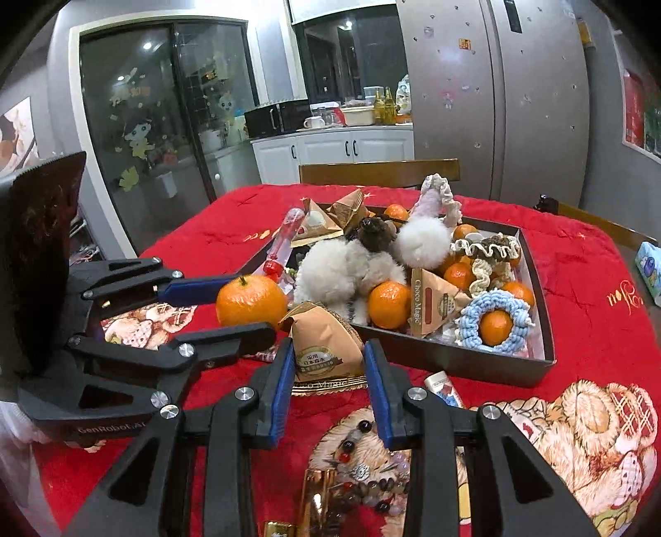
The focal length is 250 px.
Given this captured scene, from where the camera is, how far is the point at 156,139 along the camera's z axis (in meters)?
1.220

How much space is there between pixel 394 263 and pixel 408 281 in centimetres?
2.2

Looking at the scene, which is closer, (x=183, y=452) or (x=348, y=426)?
(x=183, y=452)

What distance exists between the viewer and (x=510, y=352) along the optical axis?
0.502ft

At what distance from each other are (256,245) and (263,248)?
0.294 ft

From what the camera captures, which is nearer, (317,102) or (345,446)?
(345,446)

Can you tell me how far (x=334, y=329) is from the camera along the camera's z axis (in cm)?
11.9

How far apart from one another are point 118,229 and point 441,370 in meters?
1.640

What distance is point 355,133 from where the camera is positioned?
1502mm

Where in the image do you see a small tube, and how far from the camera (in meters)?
(444, 388), 0.165 meters

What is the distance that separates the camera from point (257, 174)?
2.205 metres

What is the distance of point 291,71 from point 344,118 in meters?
0.793

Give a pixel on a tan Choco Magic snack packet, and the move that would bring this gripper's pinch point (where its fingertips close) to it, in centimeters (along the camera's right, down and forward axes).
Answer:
(320,346), offset (-0.5, -0.6, -1.2)

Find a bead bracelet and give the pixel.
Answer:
[363,475]

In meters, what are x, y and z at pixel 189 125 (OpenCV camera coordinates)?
(-1.014, -1.127, 1.394)

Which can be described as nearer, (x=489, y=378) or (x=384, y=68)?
(x=489, y=378)

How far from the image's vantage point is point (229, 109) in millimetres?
1675

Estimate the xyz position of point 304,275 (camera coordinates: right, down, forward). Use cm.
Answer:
(-2.2, -0.5, 22.3)

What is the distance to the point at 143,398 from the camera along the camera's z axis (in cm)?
6.9

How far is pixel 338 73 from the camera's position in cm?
159.1
